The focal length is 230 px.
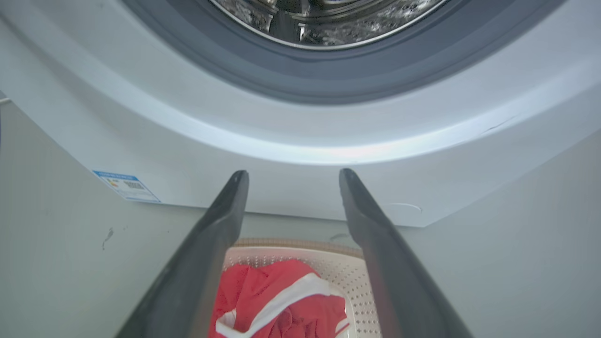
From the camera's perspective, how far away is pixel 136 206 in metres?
0.48

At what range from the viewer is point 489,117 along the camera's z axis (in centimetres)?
23.1

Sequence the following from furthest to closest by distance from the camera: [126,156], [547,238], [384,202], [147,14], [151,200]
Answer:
[547,238] > [151,200] > [384,202] > [126,156] > [147,14]

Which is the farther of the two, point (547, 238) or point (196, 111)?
point (547, 238)

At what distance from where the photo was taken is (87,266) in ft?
1.34

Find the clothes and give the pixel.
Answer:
(277, 300)

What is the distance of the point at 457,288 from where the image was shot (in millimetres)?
471

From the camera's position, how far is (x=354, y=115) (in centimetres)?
25.3

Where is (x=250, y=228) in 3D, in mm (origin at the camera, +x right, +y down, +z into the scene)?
(-99, 133, 474)

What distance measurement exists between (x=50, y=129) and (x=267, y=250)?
0.32 meters

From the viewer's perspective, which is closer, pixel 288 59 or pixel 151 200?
pixel 288 59

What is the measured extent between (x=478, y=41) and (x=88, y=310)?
63.8 cm

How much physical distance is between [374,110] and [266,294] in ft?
0.88

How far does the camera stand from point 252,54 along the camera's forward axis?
9.60 inches

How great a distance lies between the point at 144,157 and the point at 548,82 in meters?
0.46

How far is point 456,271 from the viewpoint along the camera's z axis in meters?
0.49

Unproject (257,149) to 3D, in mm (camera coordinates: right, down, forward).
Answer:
(-53, -19, 299)

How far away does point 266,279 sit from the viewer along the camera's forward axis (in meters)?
0.34
